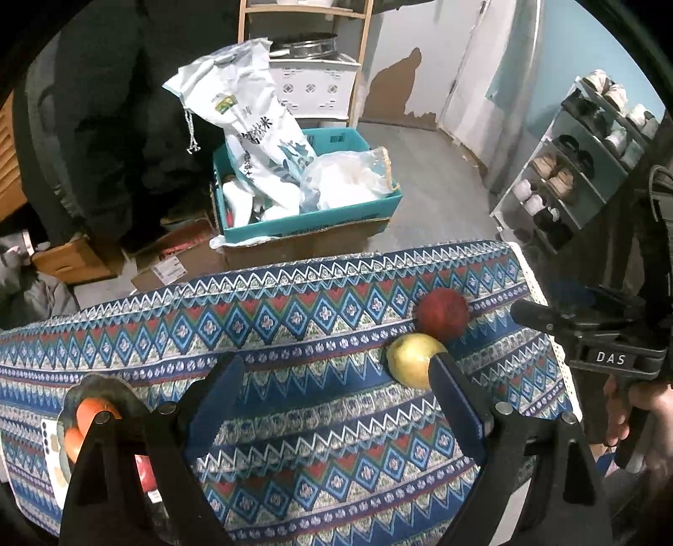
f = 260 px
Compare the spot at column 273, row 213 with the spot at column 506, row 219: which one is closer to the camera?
The spot at column 273, row 213
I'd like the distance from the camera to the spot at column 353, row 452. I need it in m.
~0.248 m
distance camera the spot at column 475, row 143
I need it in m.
~1.300 m
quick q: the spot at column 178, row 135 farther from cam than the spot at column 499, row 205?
Nope
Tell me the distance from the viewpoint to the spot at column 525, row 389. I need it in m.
~0.303 m
